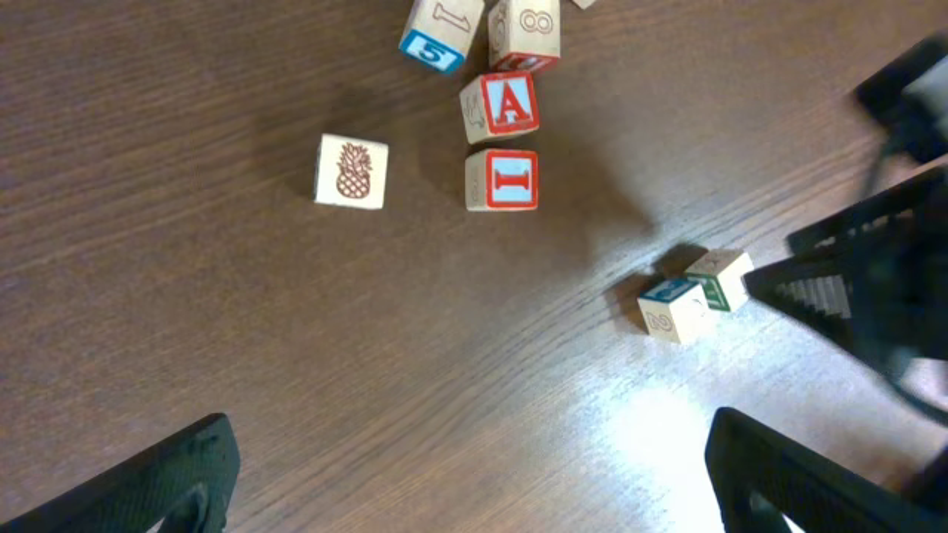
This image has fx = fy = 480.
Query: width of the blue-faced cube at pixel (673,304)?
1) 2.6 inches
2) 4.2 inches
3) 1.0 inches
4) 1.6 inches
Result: 4)
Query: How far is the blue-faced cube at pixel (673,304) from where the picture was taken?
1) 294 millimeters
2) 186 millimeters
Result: 1)
